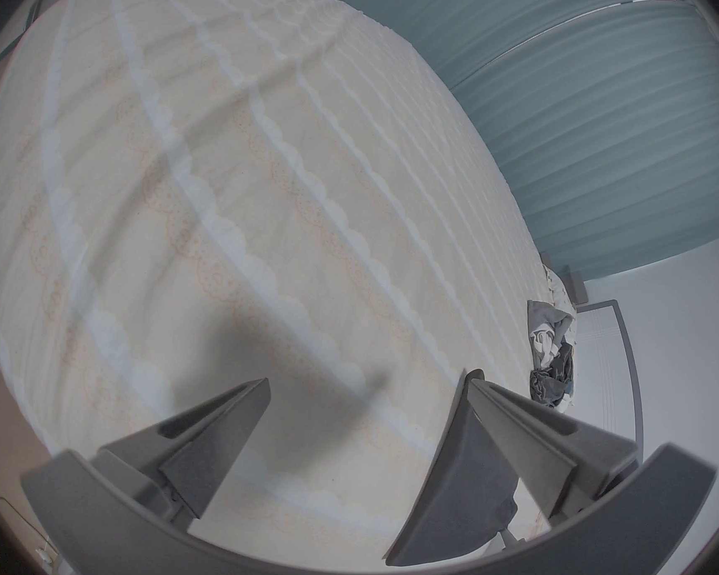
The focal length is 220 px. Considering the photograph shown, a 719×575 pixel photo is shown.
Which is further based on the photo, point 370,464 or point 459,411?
point 459,411

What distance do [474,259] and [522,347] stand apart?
10.91 inches

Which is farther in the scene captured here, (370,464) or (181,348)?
(370,464)

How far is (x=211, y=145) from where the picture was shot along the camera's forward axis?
105 mm

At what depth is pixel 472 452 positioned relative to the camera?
172 mm

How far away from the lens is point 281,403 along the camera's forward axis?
104 mm

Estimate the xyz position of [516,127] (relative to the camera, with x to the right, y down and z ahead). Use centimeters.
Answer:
(94.8, -96.5, 91.7)

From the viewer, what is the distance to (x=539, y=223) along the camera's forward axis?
120.2 centimetres

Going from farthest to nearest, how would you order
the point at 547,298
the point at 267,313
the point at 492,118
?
the point at 492,118 > the point at 547,298 > the point at 267,313

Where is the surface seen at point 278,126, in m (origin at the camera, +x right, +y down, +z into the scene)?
(-0.066, -0.128, 0.142)

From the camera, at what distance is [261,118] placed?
132mm

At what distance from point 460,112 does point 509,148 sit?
59.6cm

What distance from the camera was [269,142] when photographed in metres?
0.13

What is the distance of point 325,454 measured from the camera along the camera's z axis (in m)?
0.11

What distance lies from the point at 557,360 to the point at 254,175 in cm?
71.3

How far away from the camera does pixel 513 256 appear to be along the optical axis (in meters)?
0.53

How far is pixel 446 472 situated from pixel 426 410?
0.06 metres

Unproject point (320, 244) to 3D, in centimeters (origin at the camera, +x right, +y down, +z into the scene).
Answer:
(-2.7, -2.9, 14.6)

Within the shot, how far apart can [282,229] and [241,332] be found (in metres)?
0.07

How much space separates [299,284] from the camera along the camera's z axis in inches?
5.11

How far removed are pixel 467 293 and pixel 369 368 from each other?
0.19 m

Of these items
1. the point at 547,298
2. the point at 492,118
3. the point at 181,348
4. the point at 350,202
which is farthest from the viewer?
the point at 492,118

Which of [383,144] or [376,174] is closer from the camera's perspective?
[376,174]
